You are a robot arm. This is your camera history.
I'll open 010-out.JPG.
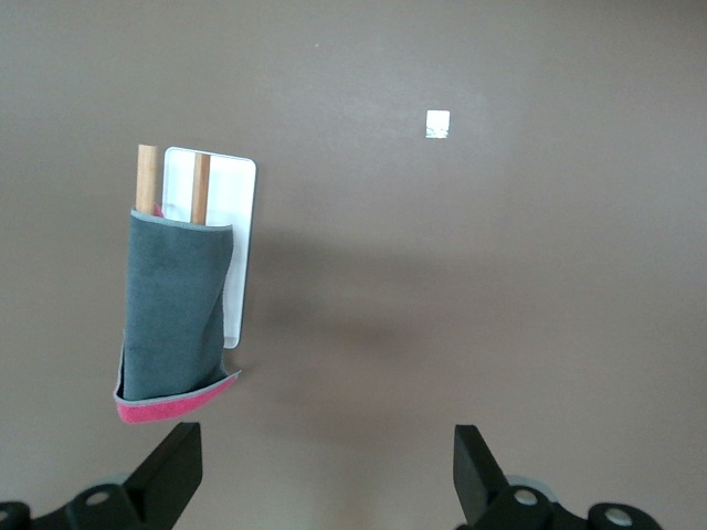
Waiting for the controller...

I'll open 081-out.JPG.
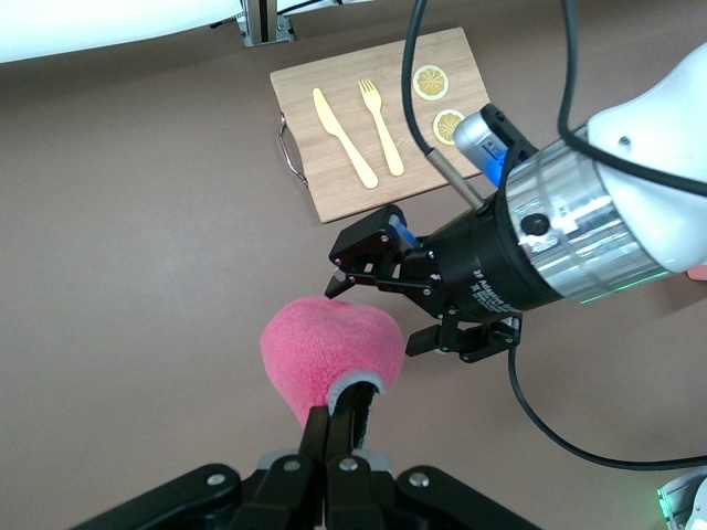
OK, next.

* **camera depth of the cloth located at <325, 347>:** 0.179 m
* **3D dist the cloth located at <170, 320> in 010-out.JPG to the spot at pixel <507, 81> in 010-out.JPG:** 0.450 m
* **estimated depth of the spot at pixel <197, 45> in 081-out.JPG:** 0.636 m
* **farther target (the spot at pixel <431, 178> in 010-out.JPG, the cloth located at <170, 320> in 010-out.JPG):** the spot at pixel <431, 178> in 010-out.JPG
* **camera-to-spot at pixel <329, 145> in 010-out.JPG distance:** 0.502 m
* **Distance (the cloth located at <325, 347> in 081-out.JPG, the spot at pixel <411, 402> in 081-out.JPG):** 0.522 m
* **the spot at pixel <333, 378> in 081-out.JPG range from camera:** 0.166 m
